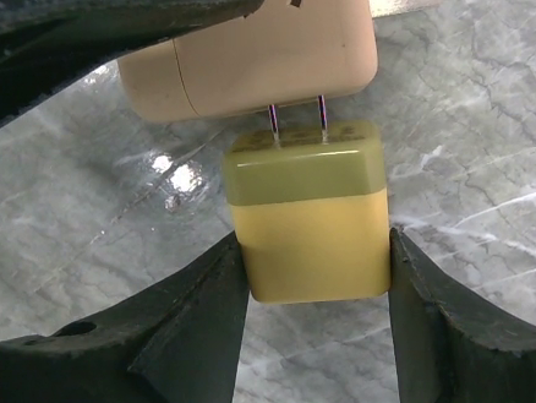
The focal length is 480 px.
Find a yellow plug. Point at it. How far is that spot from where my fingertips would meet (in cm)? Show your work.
Where the fingertips would meet: pixel (317, 241), depth ~ 14.9 cm
Yellow plug: pixel (305, 189), depth ~ 12.5 cm
Ahead = object depth - fingertip depth = 12.5 - 14.9 = -2.4 cm
Right of the fingertips ~ -0.2 cm
Down from the fingertips ~ -1.6 cm
Distance = sqrt(ahead**2 + right**2 + down**2) = sqrt((-2.4)**2 + (-0.2)**2 + (-1.6)**2) = 2.9 cm
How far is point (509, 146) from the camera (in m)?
0.161
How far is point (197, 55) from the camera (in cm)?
11.8
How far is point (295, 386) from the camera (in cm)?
17.2
